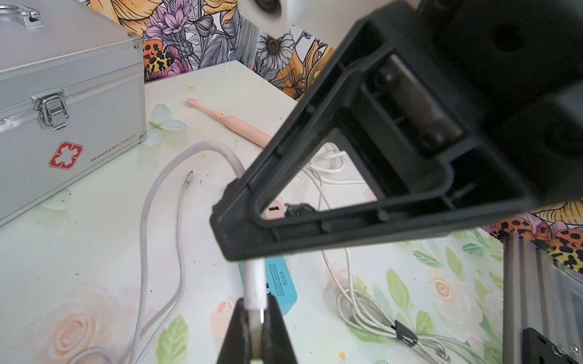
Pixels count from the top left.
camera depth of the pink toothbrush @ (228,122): 501 mm.
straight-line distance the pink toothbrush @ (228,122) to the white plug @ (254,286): 451 mm.
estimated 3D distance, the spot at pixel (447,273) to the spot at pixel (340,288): 205 mm.
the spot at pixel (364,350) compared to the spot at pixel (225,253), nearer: The spot at pixel (225,253).
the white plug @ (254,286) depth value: 88 mm.
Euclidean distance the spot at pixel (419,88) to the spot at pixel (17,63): 323 mm.
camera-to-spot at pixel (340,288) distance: 377 mm.
